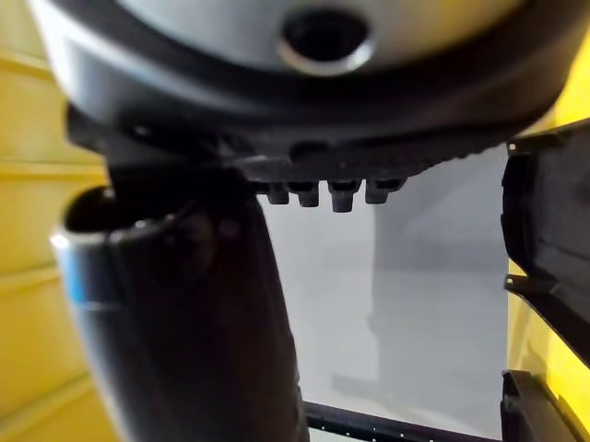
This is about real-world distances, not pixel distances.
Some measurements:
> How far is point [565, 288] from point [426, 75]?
185 millimetres
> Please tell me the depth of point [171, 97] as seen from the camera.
51 millimetres
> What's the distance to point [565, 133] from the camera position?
173 millimetres
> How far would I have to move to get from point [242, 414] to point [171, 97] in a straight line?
68 millimetres
